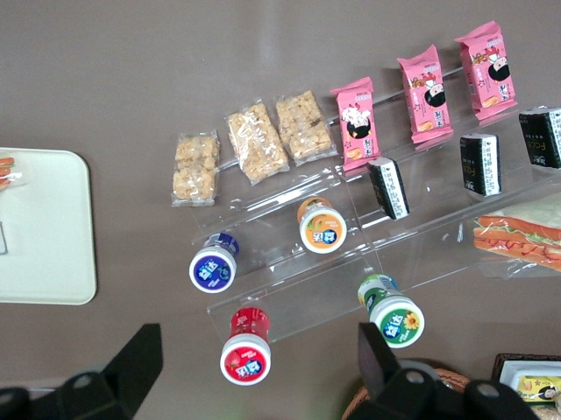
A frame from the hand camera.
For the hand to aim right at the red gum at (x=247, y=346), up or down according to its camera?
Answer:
down
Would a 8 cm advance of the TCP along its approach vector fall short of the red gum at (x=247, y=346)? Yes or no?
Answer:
yes
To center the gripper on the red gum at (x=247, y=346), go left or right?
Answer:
left
